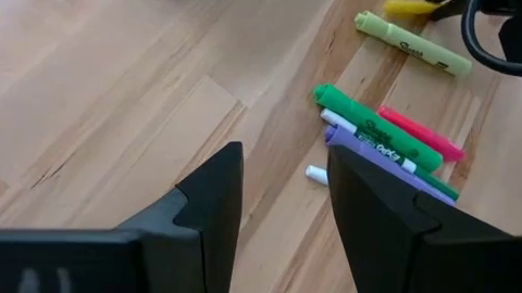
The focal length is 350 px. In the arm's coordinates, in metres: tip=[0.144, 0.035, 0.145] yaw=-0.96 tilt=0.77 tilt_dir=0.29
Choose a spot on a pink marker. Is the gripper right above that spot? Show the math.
Pink marker: at (439, 144)
Where the gripper would land: (211, 203)
Gap right in the picture ≈ 0.195 m
Gap up in the picture ≈ 0.052 m
Picture right, in the arm's axes = (cos(yaw), sin(yaw)) = (cos(-0.96), sin(-0.96)) = (0.574, -0.819)
Picture up, in the arm's axes = (-sin(yaw), cos(yaw)) = (0.819, 0.574)
Move = gap right · picture right + gap up · picture up = 0.195 · (0.574, -0.819) + 0.052 · (0.819, 0.574) = (0.155, -0.130) m
Goal = tip + move = (0.144, 0.035) + (0.155, -0.130) = (0.299, -0.095) m
Length of the move = √(0.155² + (-0.130)²) = 0.202 m
Lined up (within 0.02 m)? 0.202 ≥ 0.02, so no
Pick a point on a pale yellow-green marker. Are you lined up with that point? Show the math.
Pale yellow-green marker: at (372, 25)
Where the gripper would land: (211, 203)
Gap right in the picture ≈ 0.135 m
Gap up in the picture ≈ 0.157 m
Picture right, in the arm's axes = (cos(yaw), sin(yaw)) = (cos(-0.96), sin(-0.96)) = (0.574, -0.819)
Picture up, in the arm's axes = (-sin(yaw), cos(yaw)) = (0.819, 0.574)
Move = gap right · picture right + gap up · picture up = 0.135 · (0.574, -0.819) + 0.157 · (0.819, 0.574) = (0.206, -0.020) m
Goal = tip + move = (0.144, 0.035) + (0.206, -0.020) = (0.350, 0.015) m
Length of the move = √(0.206² + (-0.020)²) = 0.207 m
Lined up (within 0.02 m)? 0.207 ≥ 0.02, so no
